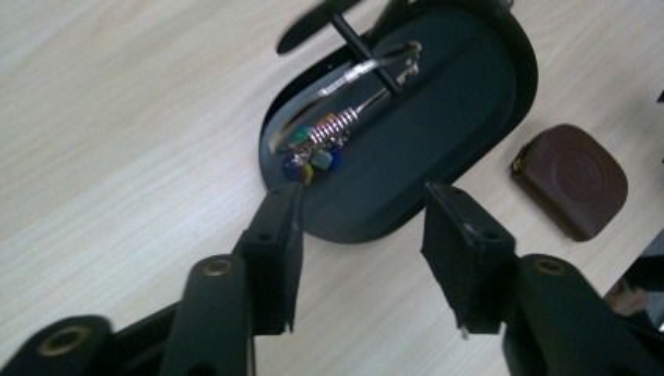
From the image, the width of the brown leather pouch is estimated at 10.7 centimetres.
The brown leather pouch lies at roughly 32.5 centimetres from the camera.
